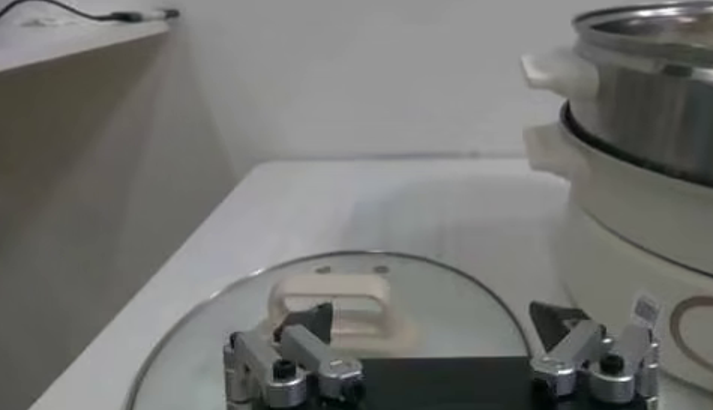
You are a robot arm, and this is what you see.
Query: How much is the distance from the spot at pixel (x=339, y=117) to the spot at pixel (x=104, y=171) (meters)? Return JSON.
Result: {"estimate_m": 0.422}
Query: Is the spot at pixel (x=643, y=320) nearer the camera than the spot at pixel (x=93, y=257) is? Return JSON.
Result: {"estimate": true}
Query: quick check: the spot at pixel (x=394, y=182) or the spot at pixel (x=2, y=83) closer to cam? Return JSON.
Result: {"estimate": "spot at pixel (x=394, y=182)"}
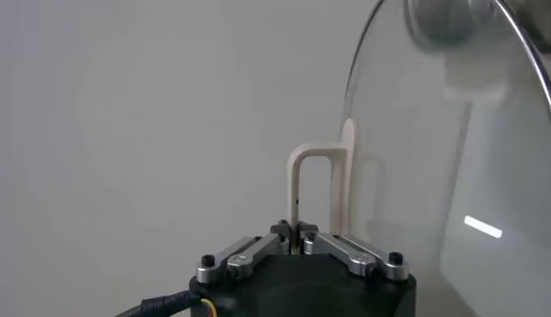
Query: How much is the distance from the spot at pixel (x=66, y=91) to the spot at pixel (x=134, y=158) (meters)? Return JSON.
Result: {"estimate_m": 0.189}
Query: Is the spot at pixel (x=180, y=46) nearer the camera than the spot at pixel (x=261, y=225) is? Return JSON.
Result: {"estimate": true}
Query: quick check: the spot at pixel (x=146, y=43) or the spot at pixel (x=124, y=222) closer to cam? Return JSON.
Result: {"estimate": "spot at pixel (x=146, y=43)"}
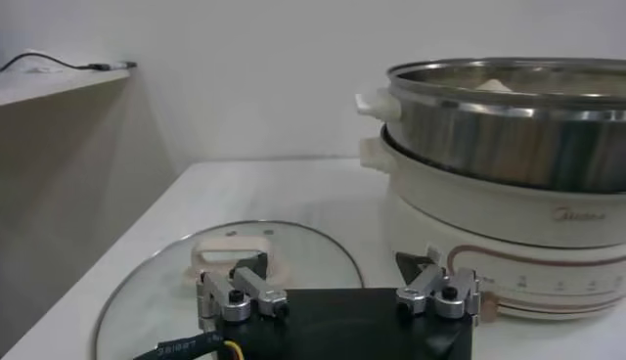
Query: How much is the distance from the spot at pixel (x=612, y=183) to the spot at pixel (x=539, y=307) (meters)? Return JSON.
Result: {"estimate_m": 0.125}
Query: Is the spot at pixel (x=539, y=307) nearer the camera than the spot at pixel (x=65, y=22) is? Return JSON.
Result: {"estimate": true}
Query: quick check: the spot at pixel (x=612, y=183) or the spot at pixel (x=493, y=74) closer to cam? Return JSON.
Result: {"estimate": "spot at pixel (x=612, y=183)"}
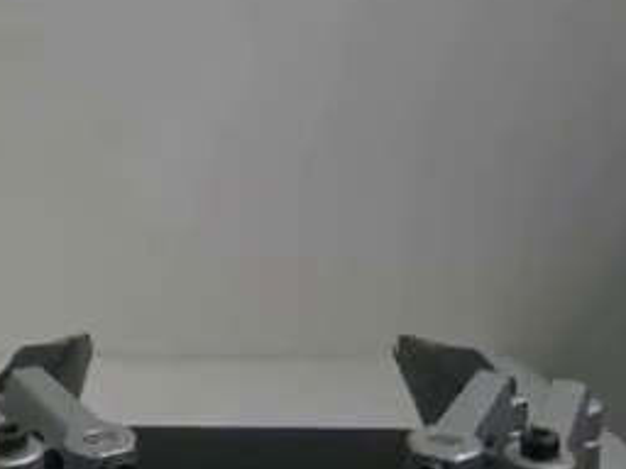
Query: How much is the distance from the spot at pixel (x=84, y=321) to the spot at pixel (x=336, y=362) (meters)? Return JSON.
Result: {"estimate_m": 0.215}
